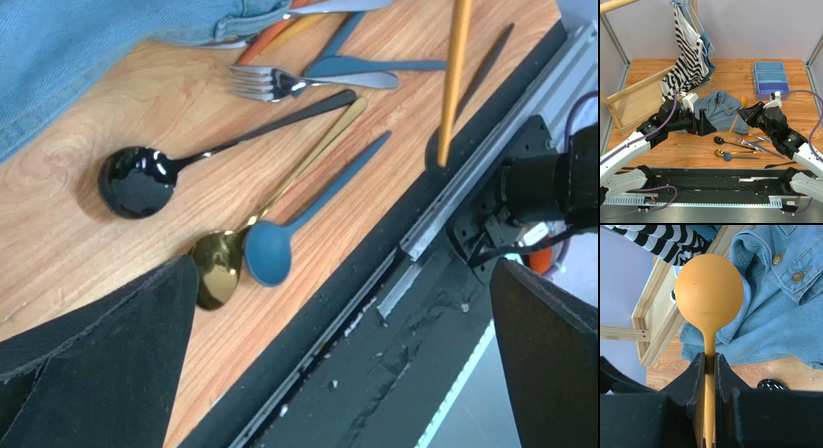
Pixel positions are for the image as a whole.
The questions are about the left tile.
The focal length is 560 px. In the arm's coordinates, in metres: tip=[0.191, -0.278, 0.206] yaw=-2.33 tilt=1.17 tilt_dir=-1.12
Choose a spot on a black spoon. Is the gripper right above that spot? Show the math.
Black spoon: at (135, 180)
Where the gripper would land: (110, 282)
Offset right in the image ≈ 0.001 m
Offset up in the image ≈ 0.052 m
Image right, in the arm's axes = (cos(yaw), sin(yaw)) = (cos(-2.33), sin(-2.33)) = (-0.688, -0.725)
Image up, in the arm's axes = (-sin(yaw), cos(yaw)) = (0.725, -0.688)
Move = offset right × image right + offset up × image up = 0.001 × (-0.688, -0.725) + 0.052 × (0.725, -0.688) = (0.037, -0.037) m
Goal = tip + move = (0.191, -0.278) + (0.037, -0.037) = (0.228, -0.315) m
Distance to move = √(0.037² + (-0.037)²) = 0.052 m
Lined up (within 0.02 m)? 0.052 ≥ 0.02, so no
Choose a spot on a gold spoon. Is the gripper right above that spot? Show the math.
Gold spoon: at (216, 260)
Where the gripper would land: (110, 282)
Offset right in the image ≈ 0.052 m
Offset up in the image ≈ 0.013 m
Image right, in the arm's axes = (cos(yaw), sin(yaw)) = (cos(-2.33), sin(-2.33)) = (-0.688, -0.725)
Image up, in the arm's axes = (-sin(yaw), cos(yaw)) = (0.725, -0.688)
Move = offset right × image right + offset up × image up = 0.052 × (-0.688, -0.725) + 0.013 × (0.725, -0.688) = (-0.026, -0.047) m
Goal = tip + move = (0.191, -0.278) + (-0.026, -0.047) = (0.165, -0.325) m
Distance to move = √((-0.026)² + (-0.047)²) = 0.054 m
Lined up (within 0.02 m)? 0.054 ≥ 0.02, so no
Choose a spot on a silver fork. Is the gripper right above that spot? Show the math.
Silver fork: at (273, 82)
Where the gripper would land: (110, 282)
Offset right in the image ≈ 0.094 m
Offset up in the image ≈ 0.135 m
Image right, in the arm's axes = (cos(yaw), sin(yaw)) = (cos(-2.33), sin(-2.33)) = (-0.688, -0.725)
Image up, in the arm's axes = (-sin(yaw), cos(yaw)) = (0.725, -0.688)
Move = offset right × image right + offset up × image up = 0.094 × (-0.688, -0.725) + 0.135 × (0.725, -0.688) = (0.033, -0.161) m
Goal = tip + move = (0.191, -0.278) + (0.033, -0.161) = (0.224, -0.439) m
Distance to move = √(0.033² + (-0.161)²) = 0.164 m
Lined up (within 0.02 m)? 0.164 ≥ 0.02, so no
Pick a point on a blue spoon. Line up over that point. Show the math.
Blue spoon: at (268, 254)
Where the gripper would land: (110, 282)
Offset right in the image ≈ 0.094 m
Offset up in the image ≈ 0.020 m
Image right, in the arm's axes = (cos(yaw), sin(yaw)) = (cos(-2.33), sin(-2.33)) = (-0.688, -0.725)
Image up, in the arm's axes = (-sin(yaw), cos(yaw)) = (0.725, -0.688)
Move = offset right × image right + offset up × image up = 0.094 × (-0.688, -0.725) + 0.020 × (0.725, -0.688) = (-0.050, -0.082) m
Goal = tip + move = (0.191, -0.278) + (-0.050, -0.082) = (0.141, -0.360) m
Distance to move = √((-0.050)² + (-0.082)²) = 0.096 m
Lined up before the move (within 0.02 m)? 0.096 ≥ 0.02, so no
